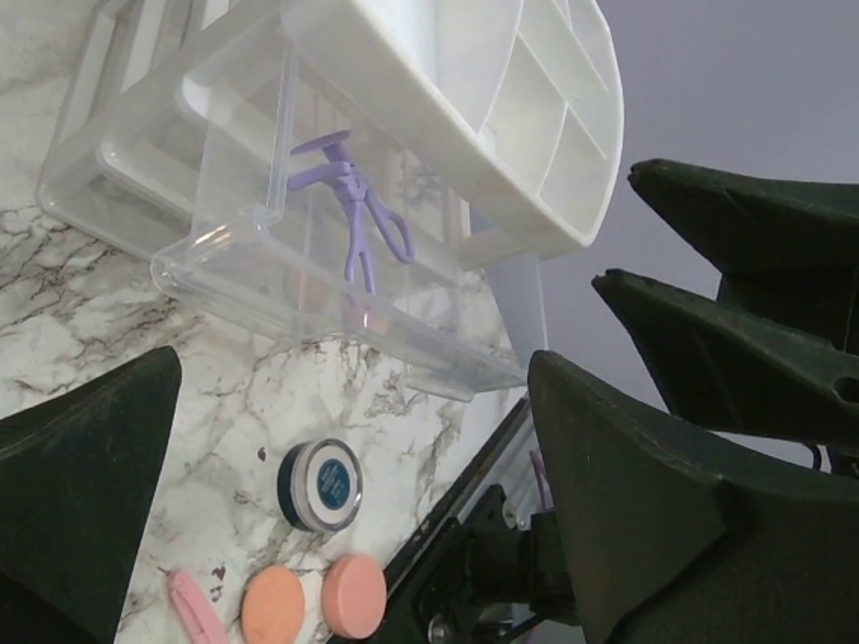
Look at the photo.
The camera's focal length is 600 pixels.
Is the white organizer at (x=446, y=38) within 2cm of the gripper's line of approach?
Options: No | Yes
No
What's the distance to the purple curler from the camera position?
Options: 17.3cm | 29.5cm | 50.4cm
29.5cm
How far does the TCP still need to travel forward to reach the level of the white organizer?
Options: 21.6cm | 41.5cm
21.6cm
